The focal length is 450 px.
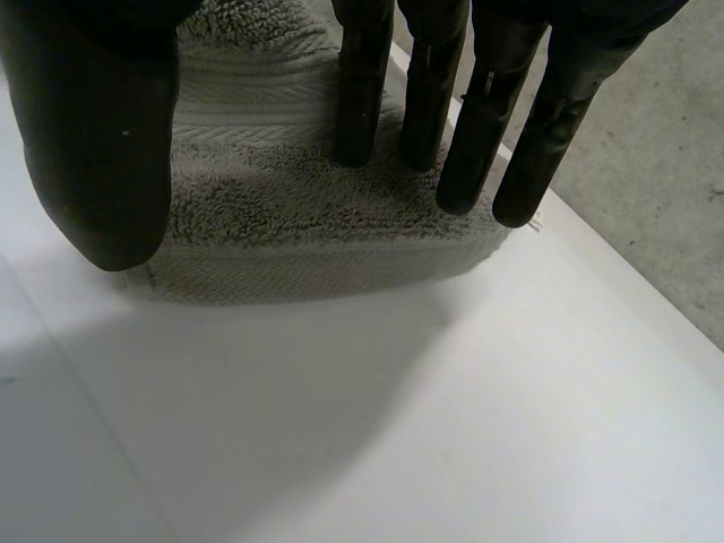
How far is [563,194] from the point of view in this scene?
53.5 cm

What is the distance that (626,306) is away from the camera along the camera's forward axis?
0.415 meters

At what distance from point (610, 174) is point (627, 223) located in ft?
0.193

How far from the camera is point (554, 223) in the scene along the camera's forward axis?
0.465m

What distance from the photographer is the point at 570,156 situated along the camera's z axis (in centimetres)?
52.2

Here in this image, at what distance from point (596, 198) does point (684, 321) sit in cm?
16.2

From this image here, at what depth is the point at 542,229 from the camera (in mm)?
438

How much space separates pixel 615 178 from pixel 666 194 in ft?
0.174

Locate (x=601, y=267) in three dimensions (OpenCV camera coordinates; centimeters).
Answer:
(24.7, 0.0, 45.0)

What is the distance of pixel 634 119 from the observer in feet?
1.578

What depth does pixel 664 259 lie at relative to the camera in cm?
49.3

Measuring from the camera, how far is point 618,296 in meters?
0.421

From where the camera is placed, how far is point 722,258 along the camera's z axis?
1.523 ft

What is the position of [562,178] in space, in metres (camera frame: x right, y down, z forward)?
(0.245, -0.107, 0.532)

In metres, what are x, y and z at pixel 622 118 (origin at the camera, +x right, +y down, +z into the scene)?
(0.292, -0.165, 0.487)

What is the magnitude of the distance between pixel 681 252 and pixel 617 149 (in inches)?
5.23
